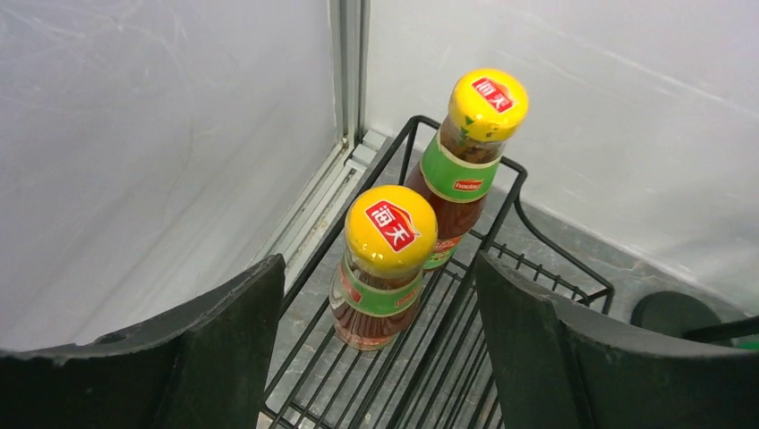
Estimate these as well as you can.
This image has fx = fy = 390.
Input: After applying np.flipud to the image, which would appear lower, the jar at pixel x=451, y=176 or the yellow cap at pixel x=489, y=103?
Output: the yellow cap
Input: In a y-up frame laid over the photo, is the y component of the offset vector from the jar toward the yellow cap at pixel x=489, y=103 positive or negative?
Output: positive
